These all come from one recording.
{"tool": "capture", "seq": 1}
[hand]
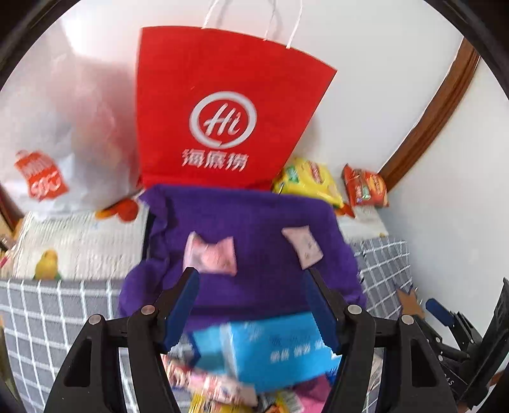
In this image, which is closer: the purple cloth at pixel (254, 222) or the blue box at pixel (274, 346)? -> blue box
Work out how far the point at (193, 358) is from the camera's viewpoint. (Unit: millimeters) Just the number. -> 187
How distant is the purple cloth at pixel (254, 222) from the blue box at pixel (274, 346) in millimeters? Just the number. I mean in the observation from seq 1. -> 205
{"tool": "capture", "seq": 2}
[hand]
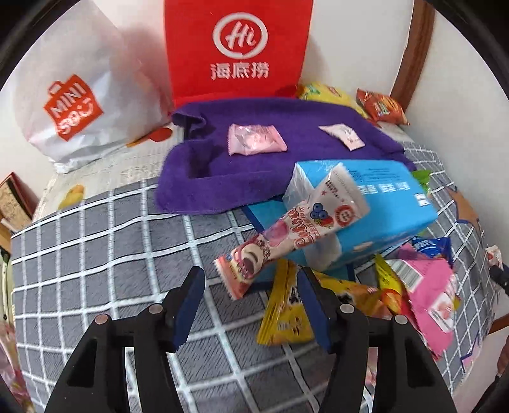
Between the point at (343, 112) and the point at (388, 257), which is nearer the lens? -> point at (388, 257)
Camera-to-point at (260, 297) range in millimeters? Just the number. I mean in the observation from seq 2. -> 144
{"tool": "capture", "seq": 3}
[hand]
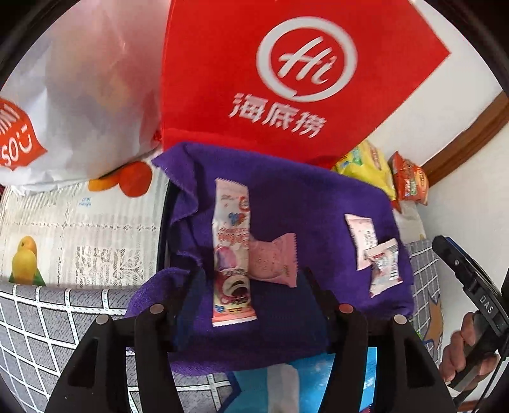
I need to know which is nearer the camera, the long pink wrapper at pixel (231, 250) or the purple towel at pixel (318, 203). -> long pink wrapper
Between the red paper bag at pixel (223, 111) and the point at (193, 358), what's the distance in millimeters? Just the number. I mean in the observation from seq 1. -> 303
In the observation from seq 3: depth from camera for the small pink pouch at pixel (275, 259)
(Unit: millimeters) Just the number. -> 174
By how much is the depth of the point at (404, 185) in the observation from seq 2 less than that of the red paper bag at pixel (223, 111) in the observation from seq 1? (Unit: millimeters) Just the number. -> 62
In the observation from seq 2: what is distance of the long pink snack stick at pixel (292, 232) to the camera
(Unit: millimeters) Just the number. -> 124
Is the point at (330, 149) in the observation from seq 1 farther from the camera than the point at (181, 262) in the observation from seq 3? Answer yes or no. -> Yes
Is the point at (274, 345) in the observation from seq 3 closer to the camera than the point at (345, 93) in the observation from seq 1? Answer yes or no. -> Yes
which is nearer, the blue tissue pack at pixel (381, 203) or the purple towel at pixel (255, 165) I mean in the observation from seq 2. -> blue tissue pack
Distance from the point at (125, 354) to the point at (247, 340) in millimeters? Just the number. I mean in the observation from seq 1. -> 156
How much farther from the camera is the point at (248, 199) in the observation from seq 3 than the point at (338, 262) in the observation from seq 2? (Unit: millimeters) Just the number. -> 33
